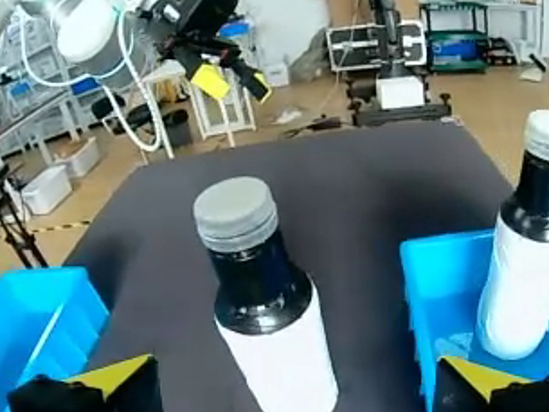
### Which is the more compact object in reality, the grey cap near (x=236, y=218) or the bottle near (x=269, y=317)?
the grey cap

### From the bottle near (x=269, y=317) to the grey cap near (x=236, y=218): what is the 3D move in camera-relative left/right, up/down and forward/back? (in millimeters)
11 mm left, 52 mm up and 27 mm back

